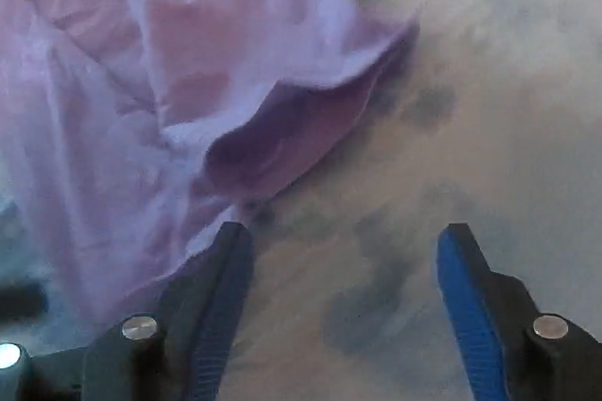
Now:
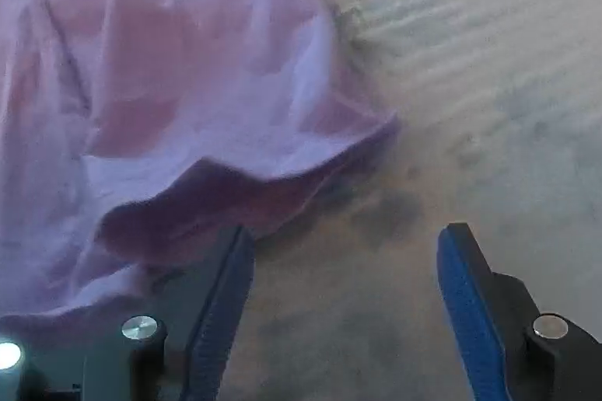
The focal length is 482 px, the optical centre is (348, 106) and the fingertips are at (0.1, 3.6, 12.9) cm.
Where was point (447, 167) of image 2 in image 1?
[464, 56]
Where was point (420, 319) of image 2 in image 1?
[488, 180]
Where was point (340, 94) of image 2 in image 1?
[362, 22]
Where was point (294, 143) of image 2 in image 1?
[339, 64]
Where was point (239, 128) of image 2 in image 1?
[289, 70]
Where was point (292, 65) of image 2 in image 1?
[314, 14]
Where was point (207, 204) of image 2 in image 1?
[285, 128]
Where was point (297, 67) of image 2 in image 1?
[321, 13]
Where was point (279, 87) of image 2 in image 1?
[311, 30]
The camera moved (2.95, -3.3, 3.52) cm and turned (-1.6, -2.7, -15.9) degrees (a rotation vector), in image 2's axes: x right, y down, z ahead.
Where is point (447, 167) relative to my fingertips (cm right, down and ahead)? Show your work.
Match in image 1: (464, 56)
Lens distortion: small
With the camera's turn undone = (464, 56) rotated by (1.6, 2.7, 15.9) degrees = (500, 79)
Shift in y = 79 - 167 = -88 px
Pixels from centre = 79 - 106 = -27 px
Depth = (focal length * move down - pixels from centre * move ahead) / shift = (482 * (-3.3) - (-27) * 3.52) / (-88) = (-1590.6 - (-95.04)) / (-88) = -1495.56 / (-88) = 17.0 cm
Right of the camera = (x - centre x) * depth / focal length = (447 - 348) * 17.0 / 482 = 3.5 cm
Down from the camera = (y - centre y) * depth / focal length = (167 - 106) * 17.0 / 482 = 2.2 cm
Offset = (right, down, depth) - fingertips = (3.5, 2.2, 17.0) - (0.1, 3.6, 12.9) = (3.4, -1.4, 4.1) cm
Would closing now pinch that exact spot? no
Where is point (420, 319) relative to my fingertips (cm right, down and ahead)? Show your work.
Match in image 1: (488, 180)
Lens distortion: too large to triangulate
Estimated depth: about 14.6 cm
Right of the camera: about 2.4 cm
Down from the camera: about 7.0 cm
Offset = (right, down, depth) - fingertips = (2.4, 7.0, 14.6) - (0.1, 3.6, 12.9) = (2.3, 3.4, 1.7) cm
Would closing now pinch that exact spot? no
